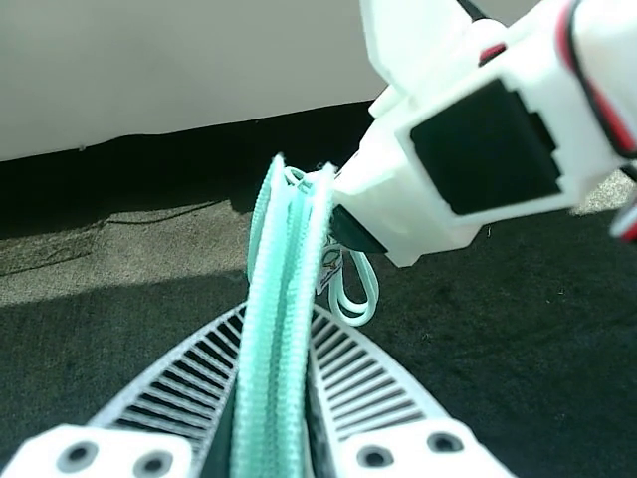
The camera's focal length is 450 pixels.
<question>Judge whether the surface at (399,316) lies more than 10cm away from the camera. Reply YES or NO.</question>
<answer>YES</answer>
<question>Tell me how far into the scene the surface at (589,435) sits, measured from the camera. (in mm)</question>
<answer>Approximately 279mm.</answer>
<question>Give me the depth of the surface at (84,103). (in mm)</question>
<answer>Close to 367mm.</answer>
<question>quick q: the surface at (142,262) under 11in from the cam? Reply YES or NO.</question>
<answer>NO</answer>
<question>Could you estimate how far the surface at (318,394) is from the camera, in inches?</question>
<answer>The camera is 3.6in from the surface at (318,394).</answer>
